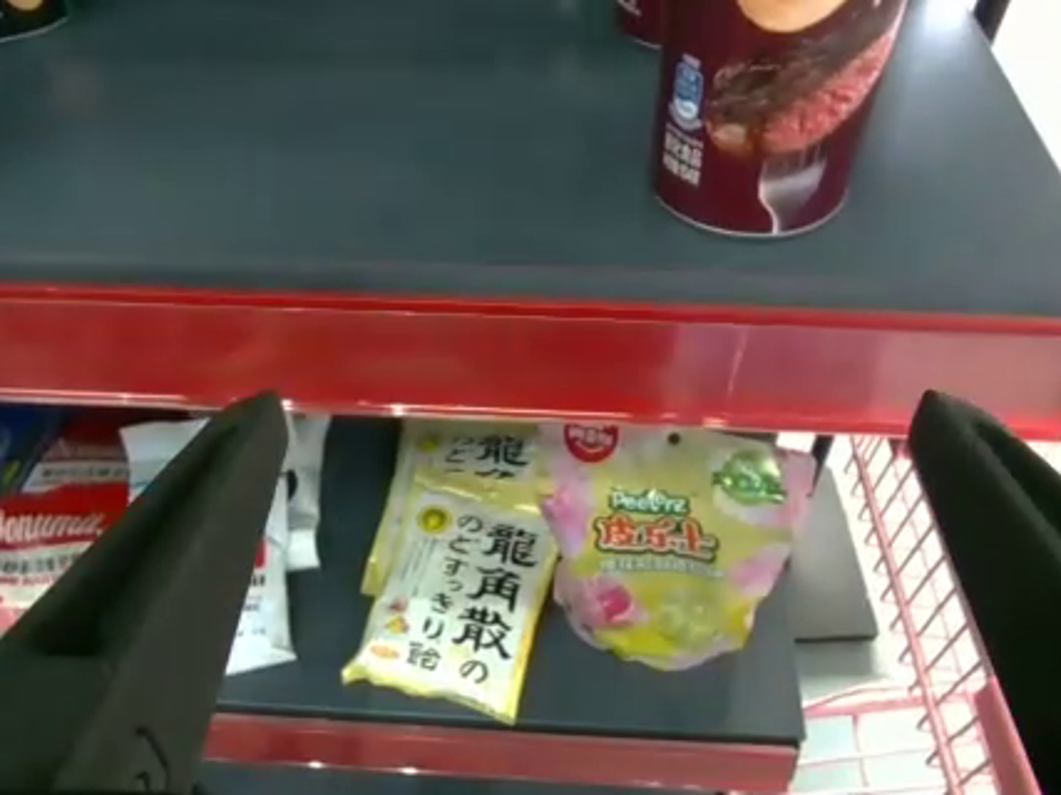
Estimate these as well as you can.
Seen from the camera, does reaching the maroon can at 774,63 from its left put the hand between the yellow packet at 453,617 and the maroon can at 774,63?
Yes.
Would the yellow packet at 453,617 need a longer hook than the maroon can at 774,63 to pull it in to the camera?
Yes.
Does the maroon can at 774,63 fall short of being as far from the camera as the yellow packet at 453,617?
Yes.
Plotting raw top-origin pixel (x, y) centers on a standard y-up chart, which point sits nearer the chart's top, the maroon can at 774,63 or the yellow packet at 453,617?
The yellow packet.
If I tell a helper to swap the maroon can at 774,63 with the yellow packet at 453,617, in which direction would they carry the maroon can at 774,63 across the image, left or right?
Left.
